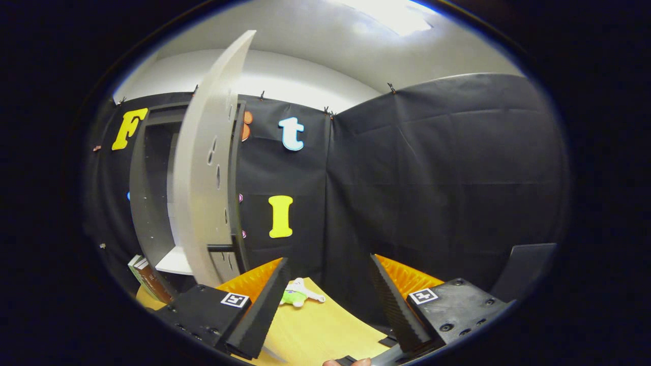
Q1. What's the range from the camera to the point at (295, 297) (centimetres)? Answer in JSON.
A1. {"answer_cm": 45.3}

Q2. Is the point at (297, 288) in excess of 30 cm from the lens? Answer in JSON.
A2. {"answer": true}

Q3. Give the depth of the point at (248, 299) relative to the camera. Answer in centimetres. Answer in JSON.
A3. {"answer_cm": 6.4}

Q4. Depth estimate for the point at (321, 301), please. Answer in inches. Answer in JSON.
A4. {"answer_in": 18.7}

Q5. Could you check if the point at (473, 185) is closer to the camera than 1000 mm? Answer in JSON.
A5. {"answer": true}

